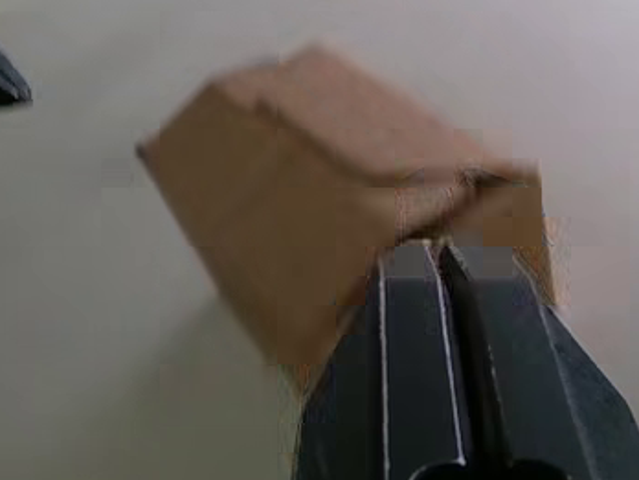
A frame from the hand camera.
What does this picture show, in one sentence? It shows a blurry close view of dark gripper fingers at a brown box against a plain pale background.
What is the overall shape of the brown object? Boxy, with flat sides
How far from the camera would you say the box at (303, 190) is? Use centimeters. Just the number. 17.5
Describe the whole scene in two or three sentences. A brown, cardboard-like box sits tilted in the view against a plain, pale grey surface. Dark gripper fingers reach in from the bottom right and overlap the box. A small part of another dark object shows at the left edge, and the image is blurry.
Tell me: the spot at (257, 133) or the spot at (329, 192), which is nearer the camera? spot at (329, 192)
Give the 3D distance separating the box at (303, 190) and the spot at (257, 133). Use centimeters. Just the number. 3.1
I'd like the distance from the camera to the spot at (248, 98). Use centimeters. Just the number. 20.6
